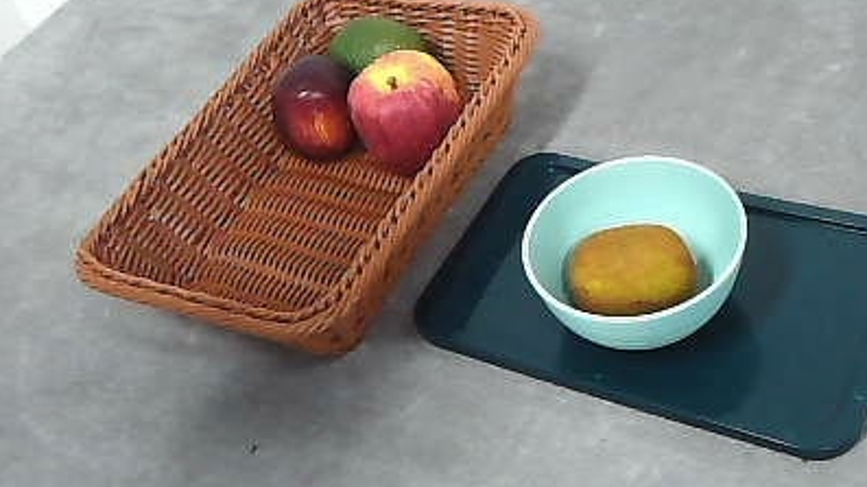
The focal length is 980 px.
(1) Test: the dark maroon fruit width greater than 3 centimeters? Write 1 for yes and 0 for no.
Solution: 1
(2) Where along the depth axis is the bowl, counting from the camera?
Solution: 49 centimeters
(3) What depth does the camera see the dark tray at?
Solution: 53 centimeters
